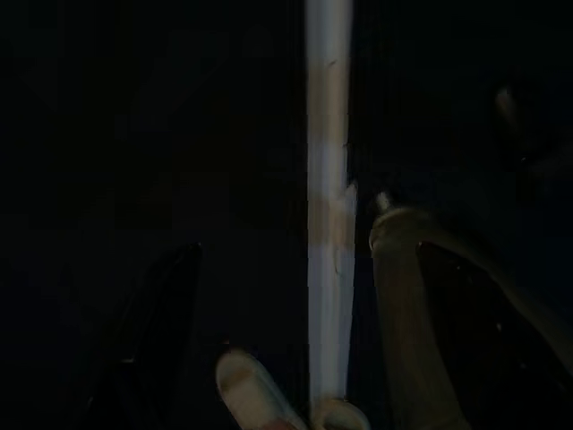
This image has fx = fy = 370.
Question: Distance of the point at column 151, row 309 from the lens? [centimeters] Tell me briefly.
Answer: Maybe 7.7 cm.

